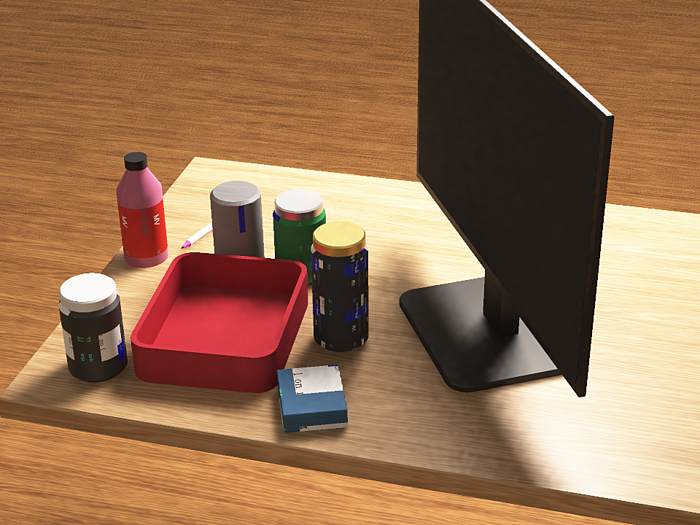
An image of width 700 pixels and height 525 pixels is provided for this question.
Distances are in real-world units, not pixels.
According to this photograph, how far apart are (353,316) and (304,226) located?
0.166 meters

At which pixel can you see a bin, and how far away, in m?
(221, 321), 1.635 m

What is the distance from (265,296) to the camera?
5.520 ft

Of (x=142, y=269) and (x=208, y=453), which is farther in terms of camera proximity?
(x=208, y=453)

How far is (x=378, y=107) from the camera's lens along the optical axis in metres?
3.844

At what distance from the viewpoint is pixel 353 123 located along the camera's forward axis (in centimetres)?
375.3

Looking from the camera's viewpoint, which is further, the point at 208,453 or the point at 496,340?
the point at 208,453

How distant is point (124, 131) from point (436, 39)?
2.257 m

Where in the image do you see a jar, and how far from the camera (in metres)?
(92,327), 1.487 metres

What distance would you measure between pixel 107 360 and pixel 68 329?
0.059 m

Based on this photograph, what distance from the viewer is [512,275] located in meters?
1.480

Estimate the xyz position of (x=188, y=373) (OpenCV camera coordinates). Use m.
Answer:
(-0.189, 0.130, 1.514)

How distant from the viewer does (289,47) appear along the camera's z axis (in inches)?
167.32

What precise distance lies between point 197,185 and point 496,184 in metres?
0.615

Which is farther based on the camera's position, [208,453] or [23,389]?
[208,453]

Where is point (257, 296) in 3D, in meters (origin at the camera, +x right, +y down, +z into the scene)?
(-0.120, 0.044, 1.683)

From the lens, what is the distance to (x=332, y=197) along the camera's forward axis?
191.5 centimetres

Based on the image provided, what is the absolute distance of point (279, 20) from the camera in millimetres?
4465

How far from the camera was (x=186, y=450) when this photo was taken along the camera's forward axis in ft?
8.237
